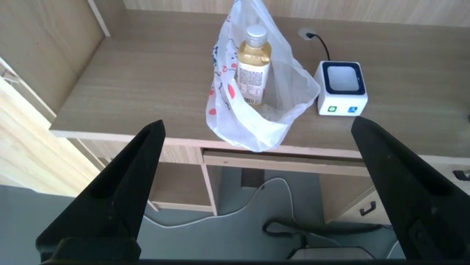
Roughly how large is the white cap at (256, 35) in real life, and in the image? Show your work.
Physical size ≈ 3.9 cm
Edge pixels: (256, 24), (256, 47)
Size in pixels = 47 - 24 = 23 px
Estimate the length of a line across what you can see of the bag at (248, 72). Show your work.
Physical size ≈ 22.9 cm
Edge pixels: (212, 54), (310, 105)
Size in pixels = √((310 - 212)² + (105 - 54)²) = 110 px
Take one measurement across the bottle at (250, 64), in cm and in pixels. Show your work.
Physical size ≈ 5.5 cm
Edge pixels: (238, 63), (269, 67)
Size in pixels = √((269 - 238)² + (67 - 63)²) = 31 px
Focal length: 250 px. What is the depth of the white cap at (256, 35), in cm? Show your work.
Depth = focal length × physical size / size in pixels = 250 × 3.9 / 23 = 42.4 cm
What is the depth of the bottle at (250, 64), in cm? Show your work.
Depth = focal length × physical size / size in pixels = 250 × 5.5 / 31 = 44.4 cm
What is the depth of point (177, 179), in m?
1.036
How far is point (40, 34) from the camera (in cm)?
48.1
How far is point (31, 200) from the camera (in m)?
1.123
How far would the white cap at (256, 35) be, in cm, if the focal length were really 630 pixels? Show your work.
Depth = focal length × physical size / size in pixels = 630 × 3.9 / 23 = 106.8 cm
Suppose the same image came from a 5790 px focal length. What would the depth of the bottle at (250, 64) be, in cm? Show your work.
Depth = focal length × physical size / size in pixels = 5790 × 5.5 / 31 = 1027.3 cm
